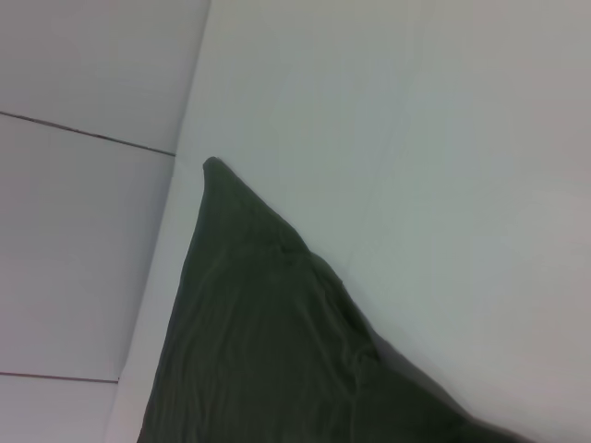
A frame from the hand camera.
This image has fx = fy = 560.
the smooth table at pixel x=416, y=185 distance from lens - 28.8 centimeters
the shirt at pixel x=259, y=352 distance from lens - 42.4 centimeters
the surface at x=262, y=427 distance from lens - 39.3 centimeters
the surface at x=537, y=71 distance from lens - 22.9 centimeters
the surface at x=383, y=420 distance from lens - 25.6 centimeters
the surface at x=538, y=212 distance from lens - 21.5 centimeters
